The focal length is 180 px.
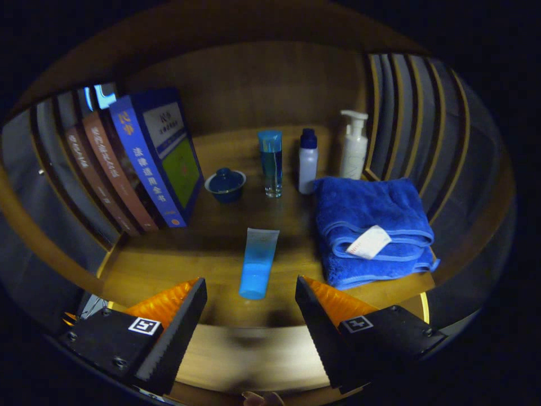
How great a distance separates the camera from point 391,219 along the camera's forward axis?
0.202 m

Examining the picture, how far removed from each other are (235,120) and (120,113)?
23.6cm

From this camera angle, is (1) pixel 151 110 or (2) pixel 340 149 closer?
(1) pixel 151 110

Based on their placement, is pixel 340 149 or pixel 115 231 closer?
pixel 115 231

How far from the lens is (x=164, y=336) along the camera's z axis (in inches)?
2.07

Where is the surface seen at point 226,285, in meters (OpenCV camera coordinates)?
(-0.058, 0.129, 0.224)

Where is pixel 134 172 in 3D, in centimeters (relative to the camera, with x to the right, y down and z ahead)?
(-22.5, -6.3, 24.6)

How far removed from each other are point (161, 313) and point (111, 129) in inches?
11.10

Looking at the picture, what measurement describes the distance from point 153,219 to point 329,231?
0.302m

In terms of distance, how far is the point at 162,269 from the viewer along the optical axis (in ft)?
0.791

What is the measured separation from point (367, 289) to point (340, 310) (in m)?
0.152

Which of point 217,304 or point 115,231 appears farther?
point 115,231

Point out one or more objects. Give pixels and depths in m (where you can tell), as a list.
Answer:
- wooden countertop [202, 265]: 0.250 m
- folded blue towel [371, 228]: 0.188 m
- wooden back wall [253, 84]: 0.290 m
- blue tube [258, 263]
- dark cap [308, 139]: 0.293 m
- white pump bottle [354, 145]: 0.282 m

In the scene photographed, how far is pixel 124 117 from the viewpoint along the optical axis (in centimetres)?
16.2

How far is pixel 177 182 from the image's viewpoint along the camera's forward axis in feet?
0.987

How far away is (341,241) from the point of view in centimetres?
18.4

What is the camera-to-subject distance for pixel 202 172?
1.425 ft

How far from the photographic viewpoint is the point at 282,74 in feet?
0.901
